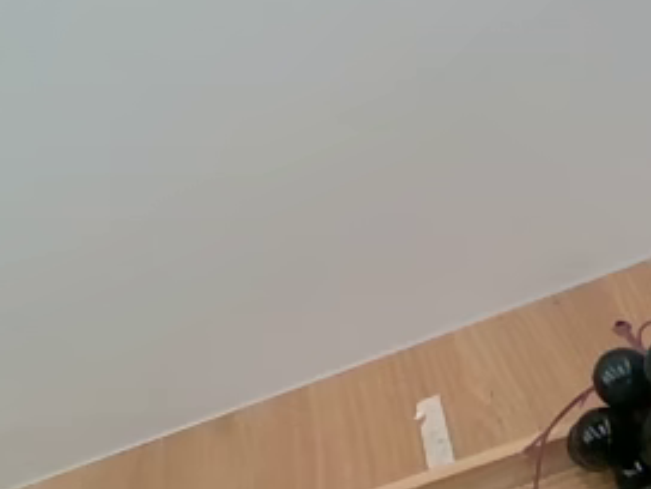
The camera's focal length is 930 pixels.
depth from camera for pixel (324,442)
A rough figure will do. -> Approx. 44 cm.
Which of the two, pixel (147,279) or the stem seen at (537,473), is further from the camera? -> Pixel (147,279).
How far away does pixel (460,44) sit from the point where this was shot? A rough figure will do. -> Approx. 44 cm.
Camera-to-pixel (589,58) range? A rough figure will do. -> Approx. 44 cm.
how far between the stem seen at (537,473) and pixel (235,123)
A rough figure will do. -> Approx. 22 cm.
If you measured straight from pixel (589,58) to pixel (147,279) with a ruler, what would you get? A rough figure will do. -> Approx. 24 cm.
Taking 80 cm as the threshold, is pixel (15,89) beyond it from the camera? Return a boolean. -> False
